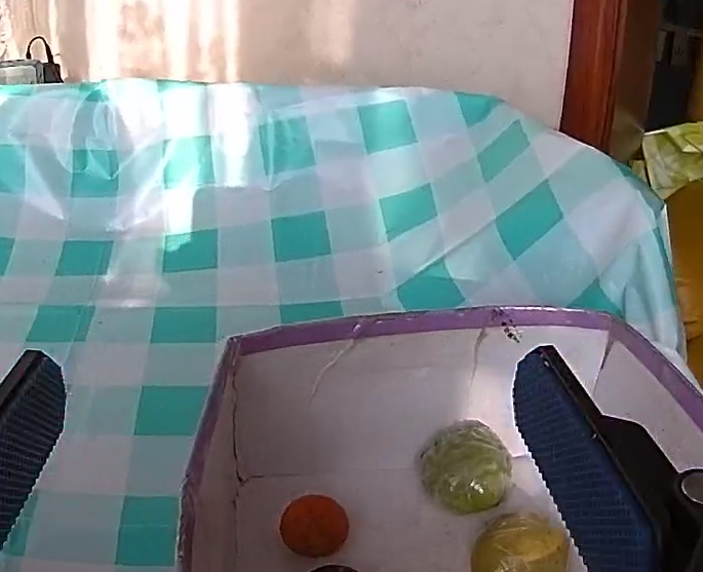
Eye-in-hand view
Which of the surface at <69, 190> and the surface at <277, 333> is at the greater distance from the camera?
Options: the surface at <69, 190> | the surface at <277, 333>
the surface at <69, 190>
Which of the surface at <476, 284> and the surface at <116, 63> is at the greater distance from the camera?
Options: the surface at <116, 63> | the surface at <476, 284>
the surface at <116, 63>
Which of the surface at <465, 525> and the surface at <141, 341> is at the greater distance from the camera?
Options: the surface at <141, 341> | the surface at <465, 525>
the surface at <141, 341>
